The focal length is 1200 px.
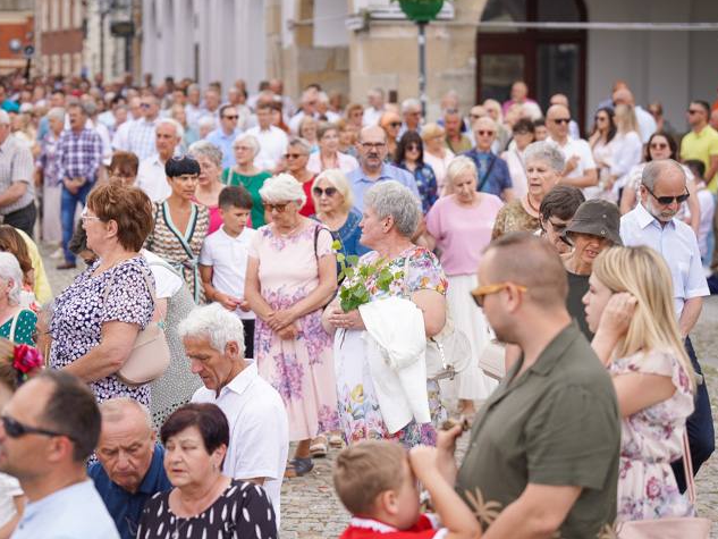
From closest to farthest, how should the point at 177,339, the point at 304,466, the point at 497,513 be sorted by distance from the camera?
1. the point at 497,513
2. the point at 177,339
3. the point at 304,466

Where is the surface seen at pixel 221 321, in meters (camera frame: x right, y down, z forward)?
(-0.52, 0.20, 4.52)

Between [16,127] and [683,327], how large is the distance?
12.8 metres

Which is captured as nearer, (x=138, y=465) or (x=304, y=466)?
(x=138, y=465)

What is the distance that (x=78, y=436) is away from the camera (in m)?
2.98

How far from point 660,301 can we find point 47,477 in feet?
6.22

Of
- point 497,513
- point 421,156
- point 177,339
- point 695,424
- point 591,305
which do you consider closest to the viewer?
point 497,513

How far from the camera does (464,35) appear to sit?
59.0ft

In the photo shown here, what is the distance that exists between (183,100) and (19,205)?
8.14 meters

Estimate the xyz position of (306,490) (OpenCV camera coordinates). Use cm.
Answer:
(-30, 126, 680)

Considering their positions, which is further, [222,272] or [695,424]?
[222,272]

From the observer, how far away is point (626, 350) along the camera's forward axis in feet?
12.0

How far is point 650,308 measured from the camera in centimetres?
367

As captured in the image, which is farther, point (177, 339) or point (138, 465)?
point (177, 339)

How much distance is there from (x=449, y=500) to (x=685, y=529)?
93cm

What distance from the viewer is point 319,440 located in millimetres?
7689

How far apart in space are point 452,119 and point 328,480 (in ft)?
20.7

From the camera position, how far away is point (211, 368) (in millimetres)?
4521

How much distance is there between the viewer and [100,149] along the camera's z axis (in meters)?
14.3

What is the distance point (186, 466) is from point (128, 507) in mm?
533

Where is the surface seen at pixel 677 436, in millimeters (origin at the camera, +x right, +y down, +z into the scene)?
(972, 509, 3690)

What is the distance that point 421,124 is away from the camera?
14919mm

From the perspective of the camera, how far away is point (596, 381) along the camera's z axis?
9.91 feet
